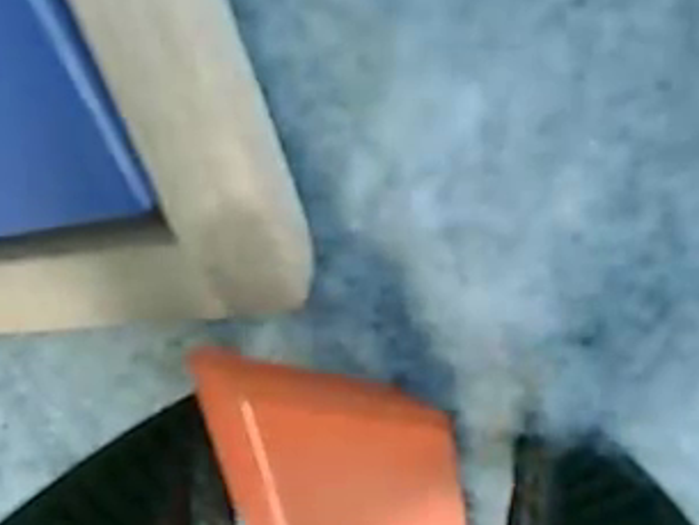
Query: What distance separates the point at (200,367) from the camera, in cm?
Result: 11 cm.
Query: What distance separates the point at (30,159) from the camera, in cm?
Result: 9 cm.
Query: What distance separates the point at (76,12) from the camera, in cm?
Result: 8 cm.
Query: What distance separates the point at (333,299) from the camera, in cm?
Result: 11 cm.
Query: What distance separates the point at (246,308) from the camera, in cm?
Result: 10 cm.
